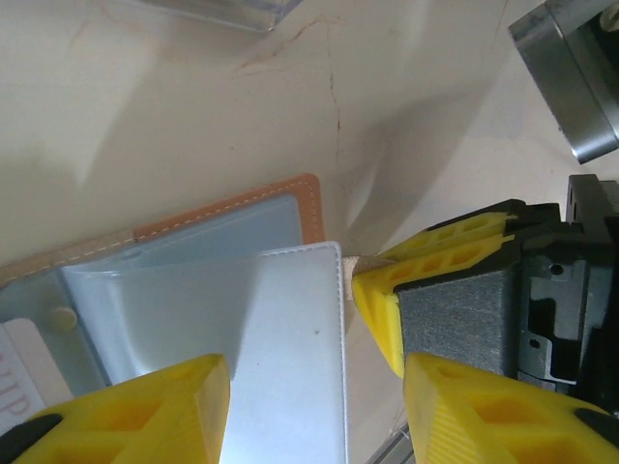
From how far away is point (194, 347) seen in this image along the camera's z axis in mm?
106

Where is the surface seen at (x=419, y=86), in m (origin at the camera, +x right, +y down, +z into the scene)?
(0.048, -0.063, 0.166)

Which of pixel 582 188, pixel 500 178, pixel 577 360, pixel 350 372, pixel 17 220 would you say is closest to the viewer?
pixel 17 220

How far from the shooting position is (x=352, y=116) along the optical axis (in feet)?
0.47

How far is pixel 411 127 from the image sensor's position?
169 millimetres

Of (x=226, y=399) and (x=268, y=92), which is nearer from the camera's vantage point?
(x=226, y=399)

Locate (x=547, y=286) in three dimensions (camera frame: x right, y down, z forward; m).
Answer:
(0.065, 0.015, 0.102)

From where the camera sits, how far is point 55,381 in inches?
3.40

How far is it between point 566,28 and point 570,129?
23 millimetres

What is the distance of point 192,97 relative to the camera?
9.9 centimetres

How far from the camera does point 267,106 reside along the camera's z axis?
4.55 inches

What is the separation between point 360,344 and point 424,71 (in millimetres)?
129

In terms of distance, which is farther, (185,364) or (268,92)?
(268,92)

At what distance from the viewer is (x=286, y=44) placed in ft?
0.38

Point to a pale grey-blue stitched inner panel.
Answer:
[290,358]

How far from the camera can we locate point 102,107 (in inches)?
3.38

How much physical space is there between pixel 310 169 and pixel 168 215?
5.3cm

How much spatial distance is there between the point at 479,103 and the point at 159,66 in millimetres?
176
